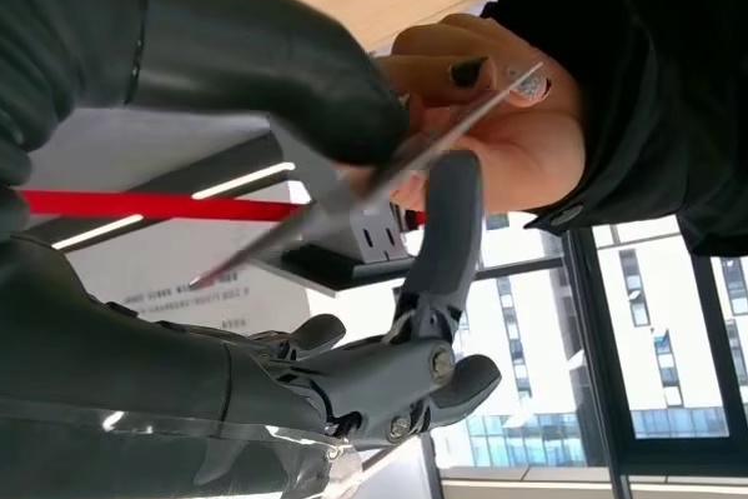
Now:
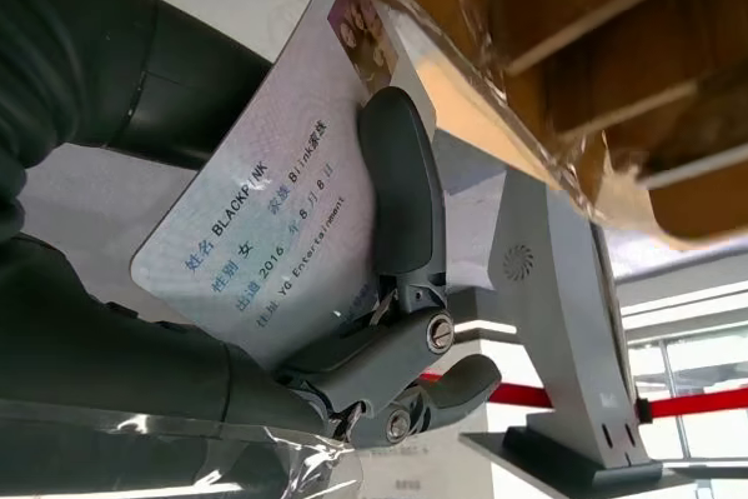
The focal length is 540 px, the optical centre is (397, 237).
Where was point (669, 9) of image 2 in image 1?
out of view
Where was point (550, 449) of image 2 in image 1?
[321, 256]
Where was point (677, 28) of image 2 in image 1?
out of view
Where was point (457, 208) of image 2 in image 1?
hidden
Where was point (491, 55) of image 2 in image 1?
out of view
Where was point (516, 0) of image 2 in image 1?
out of view
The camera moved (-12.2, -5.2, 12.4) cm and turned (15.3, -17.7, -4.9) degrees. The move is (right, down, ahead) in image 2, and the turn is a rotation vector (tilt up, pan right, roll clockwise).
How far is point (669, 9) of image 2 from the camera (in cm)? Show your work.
Same point in image 1: out of view, so can't triangulate
Estimated depth ≈ 11.5 cm
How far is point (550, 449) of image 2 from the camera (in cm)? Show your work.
Same point in image 1: (321, 256)
Lens distortion: small
With the camera's turn undone = (321, 256) rotated by (-15.3, 17.7, 4.9) degrees = (482, 407)
Shift in x = 482 - 550 = -68 px
Pixels from centre = 482 - 397 = 85 px
Depth = (focal length × move right - pixels from centre × move ahead) / shift = (540 × (-12.2) - 85 × 12.4) / (-68) = (-6588 - 1054) / (-68) = -7642 / (-68) = 112.4 cm
